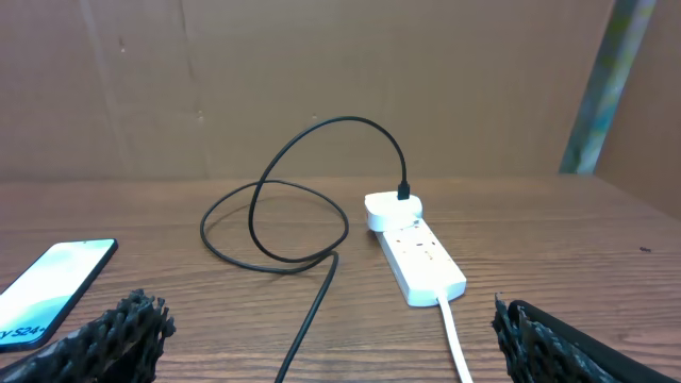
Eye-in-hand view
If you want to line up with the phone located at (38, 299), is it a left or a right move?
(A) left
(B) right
(A)
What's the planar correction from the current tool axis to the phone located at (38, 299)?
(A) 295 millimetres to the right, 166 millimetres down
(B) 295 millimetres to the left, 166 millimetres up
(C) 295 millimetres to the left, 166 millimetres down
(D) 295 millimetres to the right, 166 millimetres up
(C)
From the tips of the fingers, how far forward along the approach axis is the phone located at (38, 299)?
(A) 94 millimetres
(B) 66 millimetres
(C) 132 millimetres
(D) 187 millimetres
(D)
